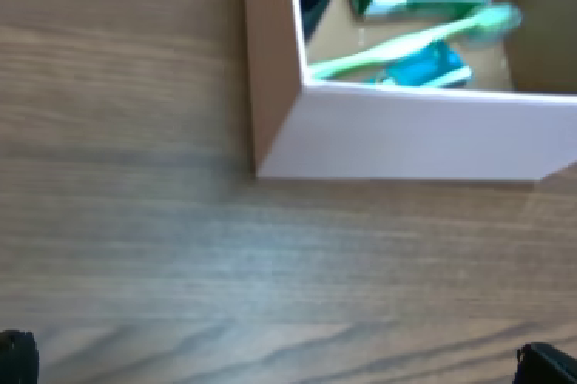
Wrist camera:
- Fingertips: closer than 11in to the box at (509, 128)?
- yep
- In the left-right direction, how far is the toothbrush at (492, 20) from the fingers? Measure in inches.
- 5.8in to the right
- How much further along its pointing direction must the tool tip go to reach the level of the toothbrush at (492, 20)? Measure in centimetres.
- 27.7cm
